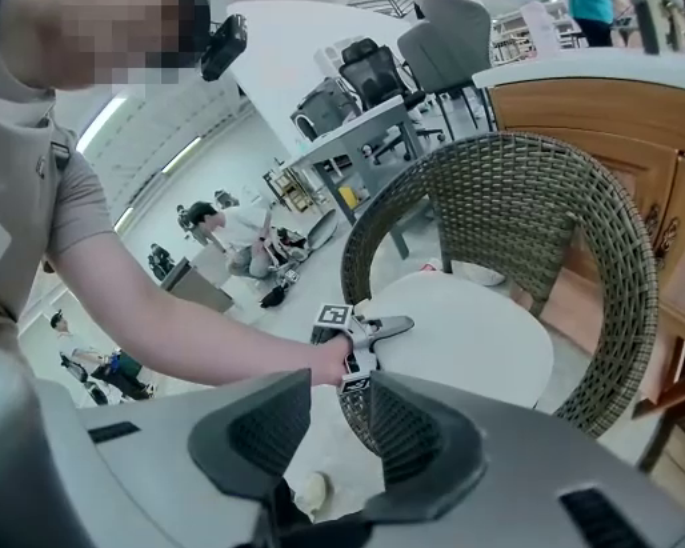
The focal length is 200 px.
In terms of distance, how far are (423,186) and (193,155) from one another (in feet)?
20.095

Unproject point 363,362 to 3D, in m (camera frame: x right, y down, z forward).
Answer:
(0.034, 0.147, 0.318)

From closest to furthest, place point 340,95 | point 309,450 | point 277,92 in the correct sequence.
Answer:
point 309,450 < point 340,95 < point 277,92

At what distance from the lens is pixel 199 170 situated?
425.4cm

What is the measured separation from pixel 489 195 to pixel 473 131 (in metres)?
1.619

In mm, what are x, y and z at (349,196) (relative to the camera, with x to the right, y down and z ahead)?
(75, -802, 2008)

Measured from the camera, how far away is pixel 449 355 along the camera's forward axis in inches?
13.43

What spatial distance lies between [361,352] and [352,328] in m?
0.045

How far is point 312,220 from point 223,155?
3934mm

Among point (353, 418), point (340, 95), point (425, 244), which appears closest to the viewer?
point (353, 418)

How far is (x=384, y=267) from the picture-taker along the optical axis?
1.229 meters

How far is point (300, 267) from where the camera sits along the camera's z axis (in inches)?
74.28

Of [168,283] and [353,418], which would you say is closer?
[353,418]

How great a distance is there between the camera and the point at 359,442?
0.625 metres

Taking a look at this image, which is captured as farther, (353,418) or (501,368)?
(353,418)

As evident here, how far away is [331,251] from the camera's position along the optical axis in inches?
69.10

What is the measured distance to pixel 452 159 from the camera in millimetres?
319

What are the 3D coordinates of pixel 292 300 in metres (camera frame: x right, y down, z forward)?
(-0.397, 0.211, 1.564)

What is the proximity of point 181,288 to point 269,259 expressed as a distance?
80.6cm

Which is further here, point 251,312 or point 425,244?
point 251,312

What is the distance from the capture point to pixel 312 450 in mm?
681

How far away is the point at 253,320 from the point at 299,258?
2.380 feet

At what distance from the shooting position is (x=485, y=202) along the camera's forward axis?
0.308 metres
